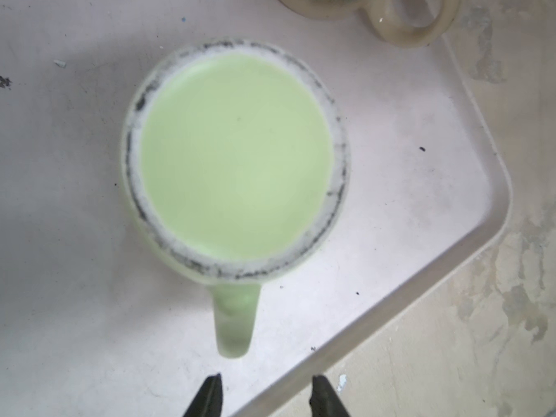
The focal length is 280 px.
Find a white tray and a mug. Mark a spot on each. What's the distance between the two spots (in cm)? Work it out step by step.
White tray: at (53, 356), depth ≈ 15.1 cm
Mug: at (226, 167), depth ≈ 6.9 cm
Offset across the image ≈ 13.6 cm
Depth offset = 15.1 - 6.9 = 8.2 cm
Distance = √(offset across the image² + depth offset²) = √(13.6² + 8.2²) = 15.9 cm
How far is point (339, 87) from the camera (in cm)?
18.4
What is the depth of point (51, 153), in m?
0.15
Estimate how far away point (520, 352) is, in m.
0.21
